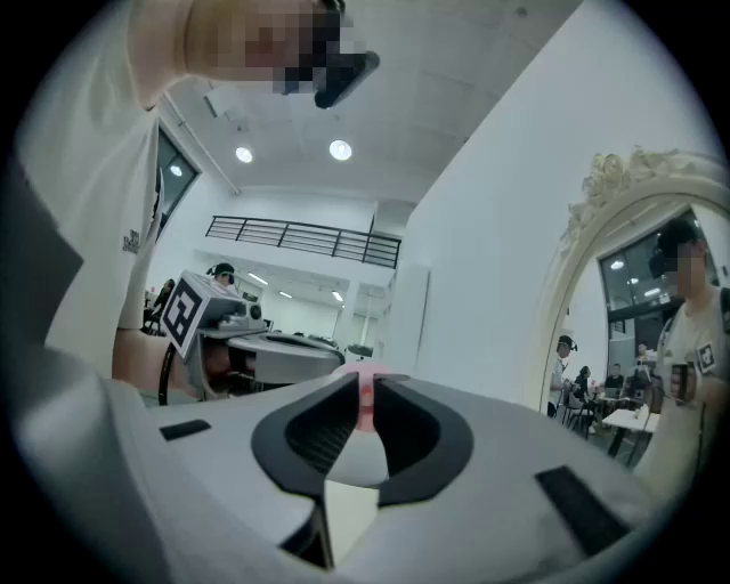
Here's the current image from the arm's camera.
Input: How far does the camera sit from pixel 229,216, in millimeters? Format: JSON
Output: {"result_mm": 4577}
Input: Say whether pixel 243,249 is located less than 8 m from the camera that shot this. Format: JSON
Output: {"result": true}
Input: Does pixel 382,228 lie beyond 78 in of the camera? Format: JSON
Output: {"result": true}
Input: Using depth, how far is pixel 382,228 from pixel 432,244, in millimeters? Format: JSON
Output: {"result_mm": 3433}
